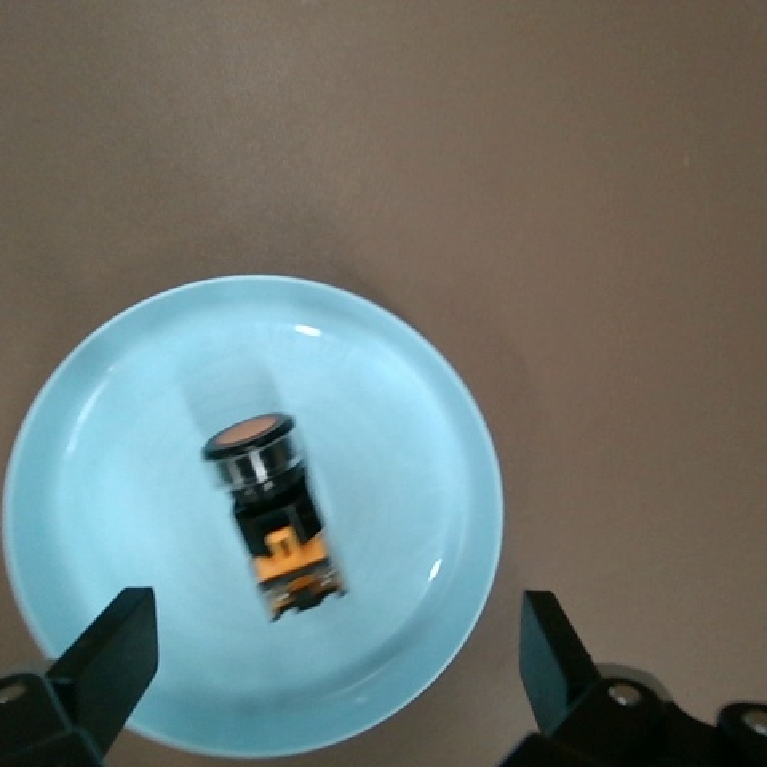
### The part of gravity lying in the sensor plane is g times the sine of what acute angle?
7°

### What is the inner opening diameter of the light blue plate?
17.9 cm

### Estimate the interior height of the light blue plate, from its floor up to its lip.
1.4 cm

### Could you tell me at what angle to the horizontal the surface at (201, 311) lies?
27°

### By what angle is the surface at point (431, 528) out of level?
6°

